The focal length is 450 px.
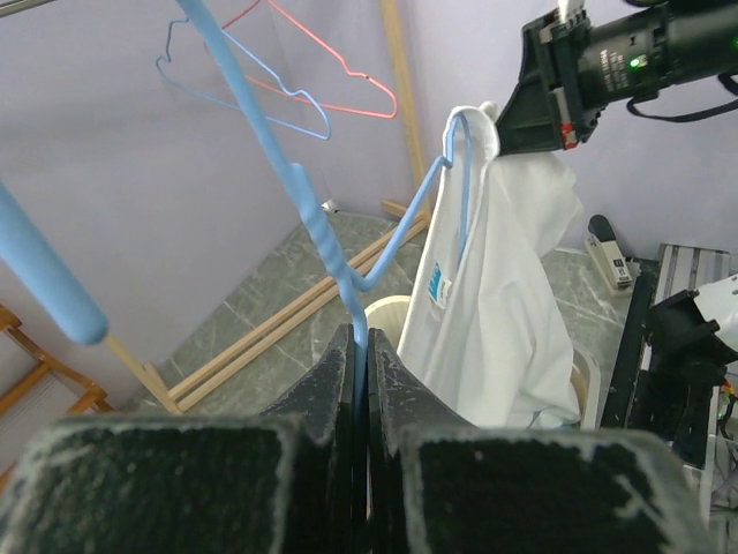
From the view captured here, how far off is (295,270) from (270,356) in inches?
8.79

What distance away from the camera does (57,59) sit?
1.965 ft

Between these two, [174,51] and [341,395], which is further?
[174,51]

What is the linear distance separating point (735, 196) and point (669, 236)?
4.34 inches

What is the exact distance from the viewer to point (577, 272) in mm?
769

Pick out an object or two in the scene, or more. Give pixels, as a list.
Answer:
- blue hanger (317, 212)

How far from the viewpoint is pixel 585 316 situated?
700 mm

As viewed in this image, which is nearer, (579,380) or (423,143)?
(579,380)

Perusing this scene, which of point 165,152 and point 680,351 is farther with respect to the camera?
point 165,152

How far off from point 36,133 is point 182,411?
1.485 feet

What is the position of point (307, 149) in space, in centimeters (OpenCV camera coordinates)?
(-13.8, -29.7, 102.4)

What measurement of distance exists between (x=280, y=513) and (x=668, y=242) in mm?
893

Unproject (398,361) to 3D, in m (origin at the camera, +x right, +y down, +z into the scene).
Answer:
(0.007, 0.020, 0.111)

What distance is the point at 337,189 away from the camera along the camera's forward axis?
1.10m

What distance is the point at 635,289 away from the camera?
724 mm

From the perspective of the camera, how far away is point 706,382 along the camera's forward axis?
1.620ft

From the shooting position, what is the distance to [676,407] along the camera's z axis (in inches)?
21.71

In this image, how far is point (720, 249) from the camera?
2.382ft
